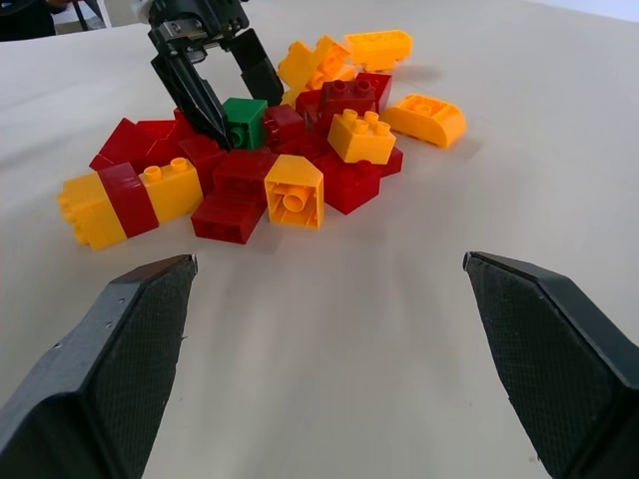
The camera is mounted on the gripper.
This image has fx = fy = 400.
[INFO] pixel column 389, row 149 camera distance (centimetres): 23.6
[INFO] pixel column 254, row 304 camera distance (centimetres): 18.8
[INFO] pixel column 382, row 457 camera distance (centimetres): 13.3
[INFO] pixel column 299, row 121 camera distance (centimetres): 25.5
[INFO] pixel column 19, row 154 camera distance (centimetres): 30.4
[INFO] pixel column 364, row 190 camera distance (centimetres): 23.4
